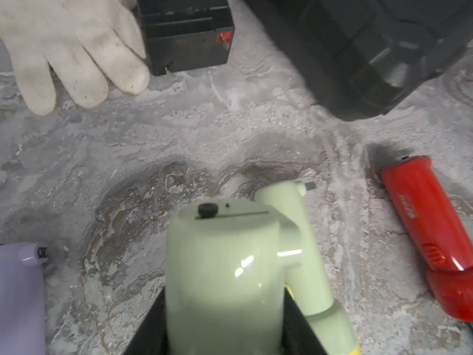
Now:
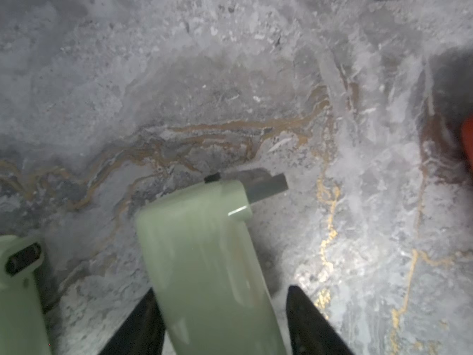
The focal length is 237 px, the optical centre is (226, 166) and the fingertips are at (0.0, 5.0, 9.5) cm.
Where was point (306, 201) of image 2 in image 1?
[320, 201]
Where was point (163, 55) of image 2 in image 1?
[259, 129]
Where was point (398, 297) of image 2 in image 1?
[365, 254]
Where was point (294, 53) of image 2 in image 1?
[313, 136]
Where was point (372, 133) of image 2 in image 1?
[346, 173]
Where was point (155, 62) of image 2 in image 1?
[255, 132]
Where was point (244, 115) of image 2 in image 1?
[292, 159]
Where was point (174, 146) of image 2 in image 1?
[261, 169]
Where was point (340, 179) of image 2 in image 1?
[334, 192]
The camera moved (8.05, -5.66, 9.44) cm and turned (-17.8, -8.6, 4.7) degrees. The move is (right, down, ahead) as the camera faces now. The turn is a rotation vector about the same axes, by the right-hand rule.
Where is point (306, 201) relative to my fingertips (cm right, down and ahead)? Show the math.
Match in image 1: (320, 201)
Lens distortion: small
Without the rotation = (320, 201) rotated by (17.8, 8.6, -4.7) degrees = (365, 116)
Shift in y = 116 - 201 = -85 px
Pixels from centre = 116 - 166 = -50 px
Depth = (focal length × move down - pixels from centre × move ahead) / shift = (237 × (-5.66) - (-50) × 9.44) / (-85) = (-1341.42 - (-472)) / (-85) = -869.42 / (-85) = 10.2 cm
Right of the camera = (x - centre x) × depth / focal length = (306 - 226) × 10.2 / 237 = 3.4 cm
Down from the camera = (y - centre y) × depth / focal length = (201 - 166) × 10.2 / 237 = 1.5 cm
Offset = (right, down, depth) - fingertips = (3.4, 1.5, 10.2) - (0.0, 5.0, 9.5) = (3.4, -3.5, 0.7) cm
Would the fingertips close on that exact spot? no
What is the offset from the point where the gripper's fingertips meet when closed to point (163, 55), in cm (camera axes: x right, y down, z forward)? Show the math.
Match in image 1: (259, 129)
Lens distortion: small
Without the rotation = (259, 129) rotated by (17.8, 8.6, -4.7) degrees = (295, 39)
Shift in x = 295 - 163 = 132 px
Pixels from centre = 295 - 226 = 69 px
Depth = (focal length × move right - pixels from centre × move ahead) / shift = (237 × 8.05 - 69 × 9.44) / 132 = (1907.85 - 651.36) / 132 = 1256.49 / 132 = 9.5 cm
Right of the camera ≈ -2.5 cm
Down from the camera ≈ -4.2 cm
Offset = (right, down, depth) - fingertips = (-2.5, -4.2, 9.5) - (0.0, 5.0, 9.5) = (-2.5, -9.2, 0.0) cm
Would the fingertips close on that exact spot? no
